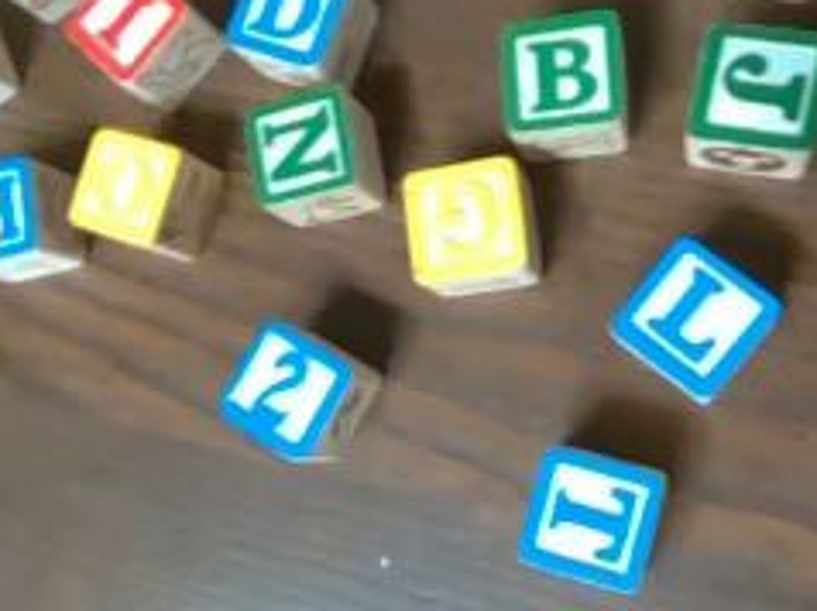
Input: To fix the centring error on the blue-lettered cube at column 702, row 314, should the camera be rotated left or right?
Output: Right
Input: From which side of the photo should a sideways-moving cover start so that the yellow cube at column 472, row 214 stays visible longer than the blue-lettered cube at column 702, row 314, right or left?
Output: Right
